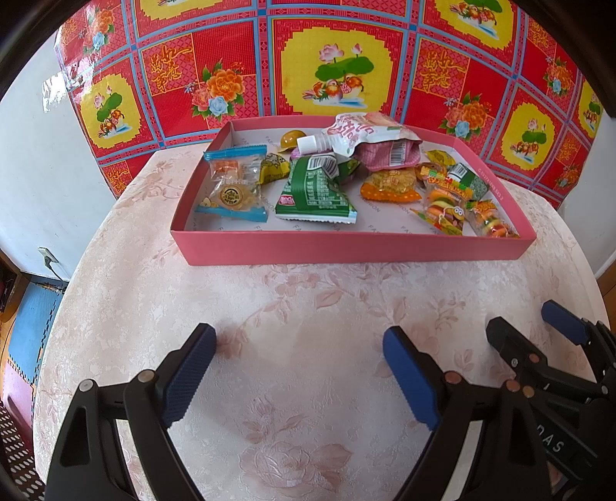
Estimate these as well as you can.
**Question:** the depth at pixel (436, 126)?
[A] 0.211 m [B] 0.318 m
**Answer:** A

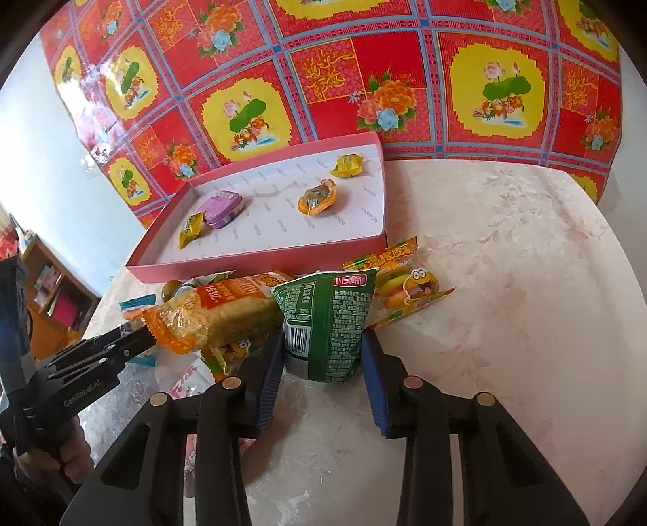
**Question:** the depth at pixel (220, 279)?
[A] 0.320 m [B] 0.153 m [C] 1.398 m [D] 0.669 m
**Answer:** B

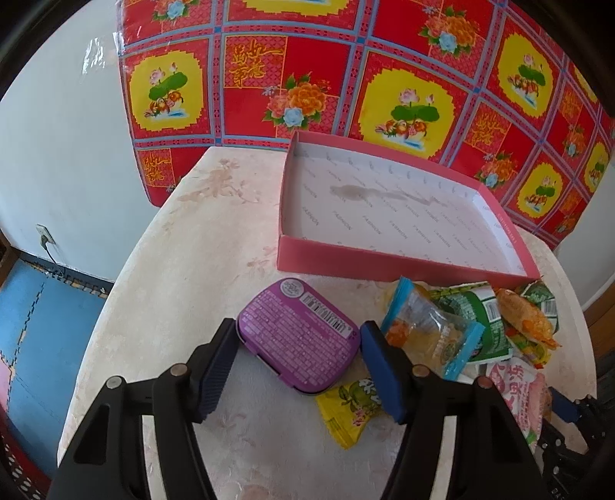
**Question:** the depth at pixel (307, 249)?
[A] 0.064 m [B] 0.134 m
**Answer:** B

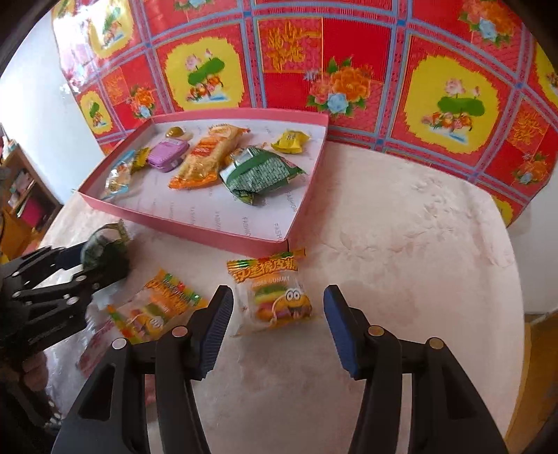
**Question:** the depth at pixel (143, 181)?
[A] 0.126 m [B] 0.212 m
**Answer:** B

